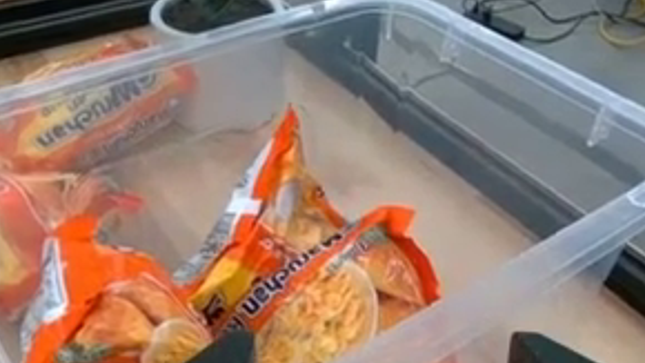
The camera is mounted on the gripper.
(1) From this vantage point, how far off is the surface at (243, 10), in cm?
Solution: I'd say 53.3 cm.
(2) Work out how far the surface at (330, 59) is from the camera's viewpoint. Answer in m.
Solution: Depth: 0.391 m.
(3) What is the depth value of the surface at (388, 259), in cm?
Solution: It's 30.8 cm away.
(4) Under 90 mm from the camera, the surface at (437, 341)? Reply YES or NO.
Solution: NO
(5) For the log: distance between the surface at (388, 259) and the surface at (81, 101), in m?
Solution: Looks like 0.146 m.
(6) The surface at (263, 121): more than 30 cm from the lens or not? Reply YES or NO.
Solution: YES
